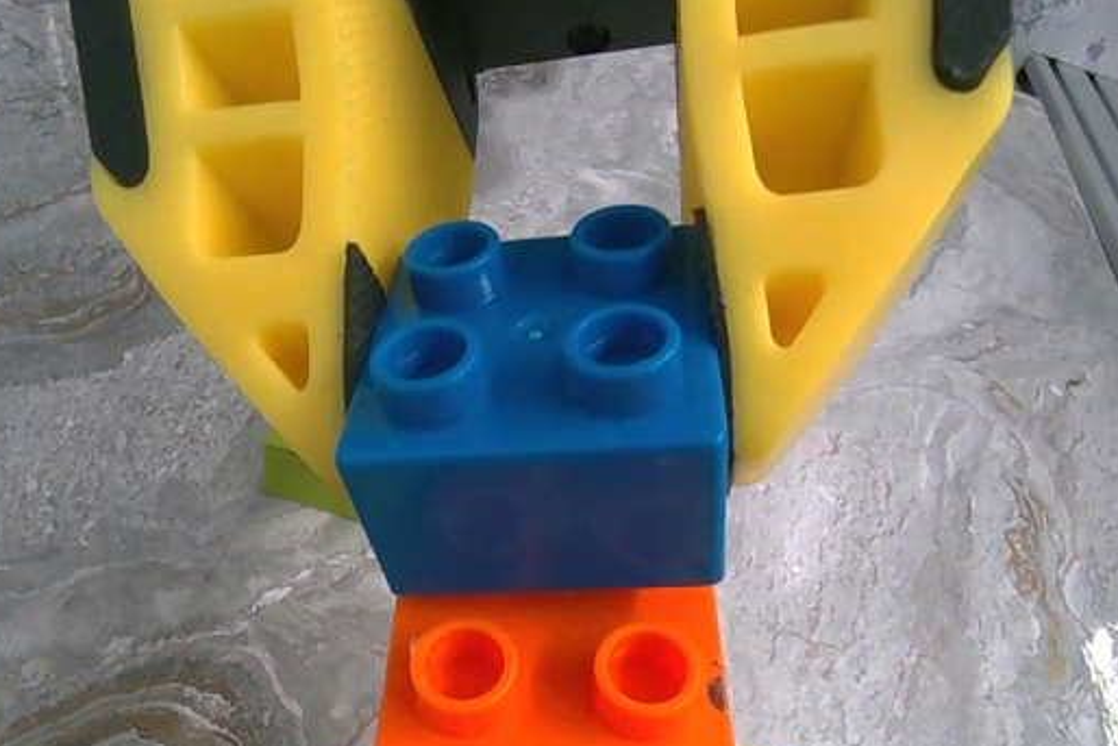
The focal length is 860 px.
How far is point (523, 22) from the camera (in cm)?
12.7
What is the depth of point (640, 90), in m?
0.405
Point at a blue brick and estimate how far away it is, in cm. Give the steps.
Position in the image: (533, 444)
Endpoints: (349, 407), (723, 393)
Size in the image = sqrt((723 - 349)**2 + (407 - 393)**2) = 374 px
True size ~ 3.1 cm
Depth = focal length * true size / size in the image = 860 * 3.1 / 374 = 7.1 cm
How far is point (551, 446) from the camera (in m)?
0.067
